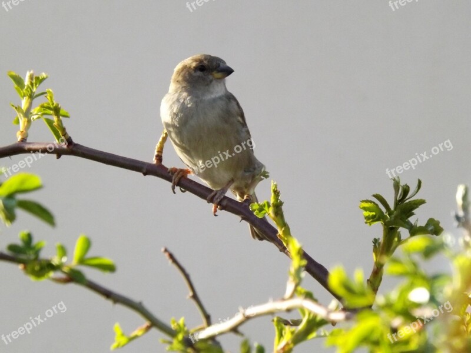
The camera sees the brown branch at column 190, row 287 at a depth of 66.0 cm.
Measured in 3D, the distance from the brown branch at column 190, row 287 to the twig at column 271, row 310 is 11.8 cm.
